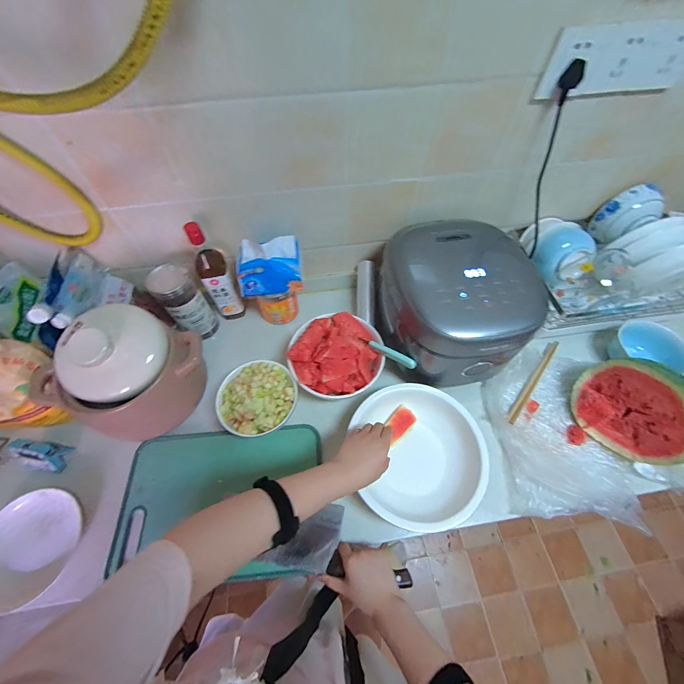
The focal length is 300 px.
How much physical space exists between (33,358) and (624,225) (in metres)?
1.253

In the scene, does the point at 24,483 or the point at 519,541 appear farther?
the point at 519,541

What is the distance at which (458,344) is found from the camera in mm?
509

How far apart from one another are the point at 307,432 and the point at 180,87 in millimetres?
596

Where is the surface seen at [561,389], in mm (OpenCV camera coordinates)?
(479, 104, 645)

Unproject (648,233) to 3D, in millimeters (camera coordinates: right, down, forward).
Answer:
(651, -231, 629)

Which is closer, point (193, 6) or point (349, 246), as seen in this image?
point (193, 6)

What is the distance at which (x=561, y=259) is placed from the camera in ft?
2.155

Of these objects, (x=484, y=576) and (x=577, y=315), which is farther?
(x=484, y=576)

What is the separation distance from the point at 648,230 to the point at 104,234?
3.693 ft

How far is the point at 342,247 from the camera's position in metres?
0.703

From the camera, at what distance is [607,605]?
1006 mm

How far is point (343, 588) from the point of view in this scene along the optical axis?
0.451m

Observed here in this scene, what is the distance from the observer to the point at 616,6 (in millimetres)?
411

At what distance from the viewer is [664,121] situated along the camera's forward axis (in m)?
0.568

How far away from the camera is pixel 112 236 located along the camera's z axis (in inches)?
23.15

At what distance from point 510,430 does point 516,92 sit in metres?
0.597

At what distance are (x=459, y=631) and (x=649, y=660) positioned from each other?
0.581 meters

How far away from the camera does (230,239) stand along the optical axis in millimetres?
620

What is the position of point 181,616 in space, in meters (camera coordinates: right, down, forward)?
(-0.132, 0.227, 0.244)

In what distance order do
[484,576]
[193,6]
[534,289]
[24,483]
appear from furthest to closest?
[484,576]
[24,483]
[534,289]
[193,6]

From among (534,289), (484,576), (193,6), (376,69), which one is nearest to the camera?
(193,6)

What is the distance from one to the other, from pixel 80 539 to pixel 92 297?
448 mm
